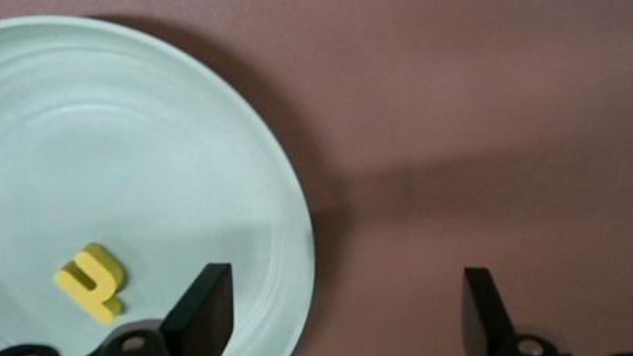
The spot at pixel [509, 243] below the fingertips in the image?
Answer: No.
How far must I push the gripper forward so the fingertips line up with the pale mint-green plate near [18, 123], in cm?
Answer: The pale mint-green plate near [18, 123] is 7.4 centimeters ahead.
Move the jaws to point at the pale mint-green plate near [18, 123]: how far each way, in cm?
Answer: It needs 15.0 centimeters to the left and 4.7 centimeters up.
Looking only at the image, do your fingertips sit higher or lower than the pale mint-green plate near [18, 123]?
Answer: The fingertips are lower in the image.
